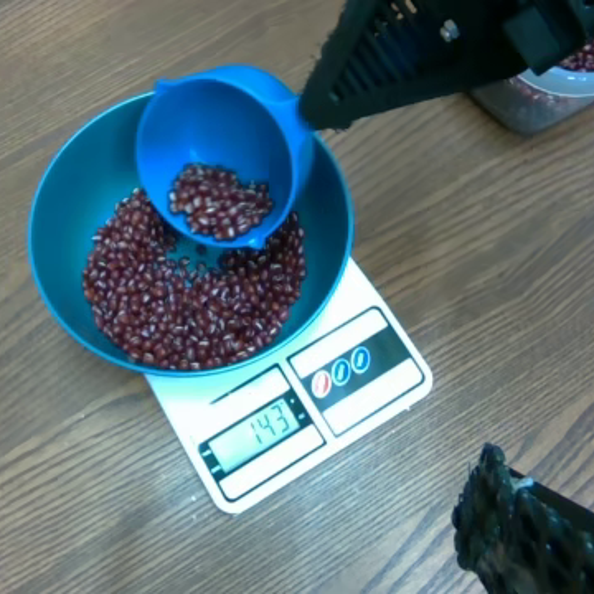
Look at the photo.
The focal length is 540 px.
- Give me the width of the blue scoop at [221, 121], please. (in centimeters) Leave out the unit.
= 8.6
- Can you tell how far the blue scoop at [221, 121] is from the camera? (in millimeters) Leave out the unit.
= 269
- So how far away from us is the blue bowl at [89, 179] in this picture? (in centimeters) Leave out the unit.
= 31.3
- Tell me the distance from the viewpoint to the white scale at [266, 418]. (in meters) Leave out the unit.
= 0.320
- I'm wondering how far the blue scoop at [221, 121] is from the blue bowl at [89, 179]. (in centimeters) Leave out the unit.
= 9.0
